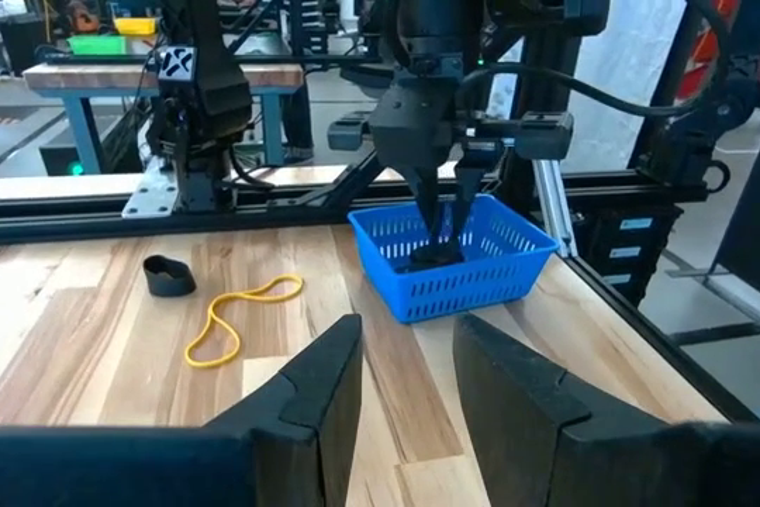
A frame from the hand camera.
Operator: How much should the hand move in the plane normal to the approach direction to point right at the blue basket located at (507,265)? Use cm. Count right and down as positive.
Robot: [9.8, 7.6]
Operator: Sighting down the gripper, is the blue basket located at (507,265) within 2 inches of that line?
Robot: no
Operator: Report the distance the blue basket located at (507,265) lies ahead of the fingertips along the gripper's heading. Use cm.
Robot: 24.8
